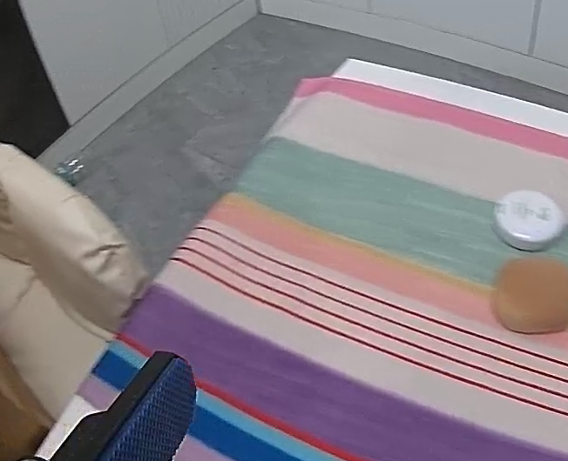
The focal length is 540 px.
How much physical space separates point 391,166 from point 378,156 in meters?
0.019

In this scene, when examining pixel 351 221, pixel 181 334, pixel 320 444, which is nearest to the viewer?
pixel 320 444

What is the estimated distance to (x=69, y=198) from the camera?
0.427m

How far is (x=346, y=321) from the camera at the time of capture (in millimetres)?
391

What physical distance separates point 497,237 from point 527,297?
7.2 centimetres

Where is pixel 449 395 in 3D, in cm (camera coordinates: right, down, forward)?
(10.7, 11.3, 33.9)

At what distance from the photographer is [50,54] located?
116.5 centimetres

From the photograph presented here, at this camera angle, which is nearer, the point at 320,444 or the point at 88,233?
the point at 320,444

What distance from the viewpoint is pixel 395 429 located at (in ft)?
1.089

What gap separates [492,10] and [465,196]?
3.104 feet

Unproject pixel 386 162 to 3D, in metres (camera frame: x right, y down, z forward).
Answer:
(0.094, -0.063, 0.488)

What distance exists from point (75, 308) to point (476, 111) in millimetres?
441

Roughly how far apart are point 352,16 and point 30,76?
2.963ft

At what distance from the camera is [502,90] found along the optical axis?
4.069 feet

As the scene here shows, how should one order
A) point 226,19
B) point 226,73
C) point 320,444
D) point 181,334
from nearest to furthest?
1. point 320,444
2. point 181,334
3. point 226,73
4. point 226,19

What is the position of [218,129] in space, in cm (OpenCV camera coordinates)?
(-16.8, -24.7, 131.8)

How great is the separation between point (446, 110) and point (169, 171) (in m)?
0.843

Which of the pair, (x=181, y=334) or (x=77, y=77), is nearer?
(x=181, y=334)

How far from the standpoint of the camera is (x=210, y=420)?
359mm

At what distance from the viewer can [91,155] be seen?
4.430 feet

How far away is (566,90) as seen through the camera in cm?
118.3

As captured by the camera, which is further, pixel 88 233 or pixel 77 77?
pixel 77 77

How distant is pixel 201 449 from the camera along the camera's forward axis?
1.136 feet
